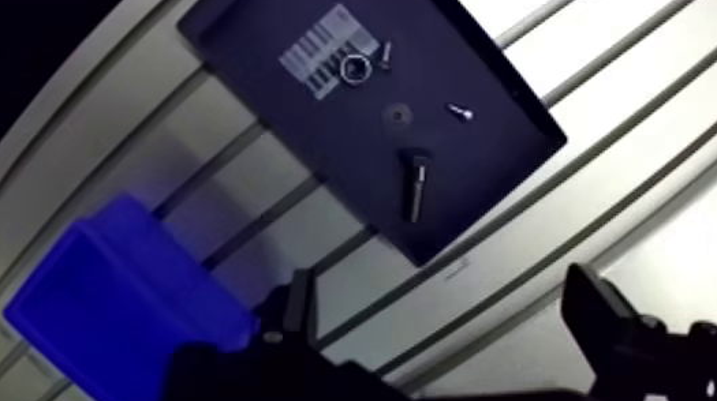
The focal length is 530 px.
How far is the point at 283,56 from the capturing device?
0.999 feet

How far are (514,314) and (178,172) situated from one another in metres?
0.26

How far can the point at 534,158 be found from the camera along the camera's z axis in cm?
32.9

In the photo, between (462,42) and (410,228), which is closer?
(462,42)

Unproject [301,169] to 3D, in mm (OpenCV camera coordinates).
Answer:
(-37, -20, 336)

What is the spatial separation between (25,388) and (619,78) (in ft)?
1.82

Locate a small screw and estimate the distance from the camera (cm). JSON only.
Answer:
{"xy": [460, 112], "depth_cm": 31.5}

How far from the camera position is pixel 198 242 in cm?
35.0

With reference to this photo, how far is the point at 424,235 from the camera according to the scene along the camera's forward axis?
0.34m

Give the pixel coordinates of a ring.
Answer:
(355, 67)

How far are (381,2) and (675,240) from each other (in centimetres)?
28.0

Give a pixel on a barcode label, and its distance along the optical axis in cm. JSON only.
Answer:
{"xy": [318, 52], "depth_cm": 30.5}

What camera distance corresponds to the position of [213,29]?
0.29 metres

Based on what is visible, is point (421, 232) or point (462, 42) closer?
point (462, 42)

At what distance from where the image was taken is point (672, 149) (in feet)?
1.11

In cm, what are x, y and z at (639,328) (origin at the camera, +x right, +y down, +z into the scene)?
(7.5, 3.3, 12.2)

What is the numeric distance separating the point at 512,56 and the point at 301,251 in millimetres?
191

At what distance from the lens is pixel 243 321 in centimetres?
35.3

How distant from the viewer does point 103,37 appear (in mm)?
301

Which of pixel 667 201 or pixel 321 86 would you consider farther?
pixel 667 201
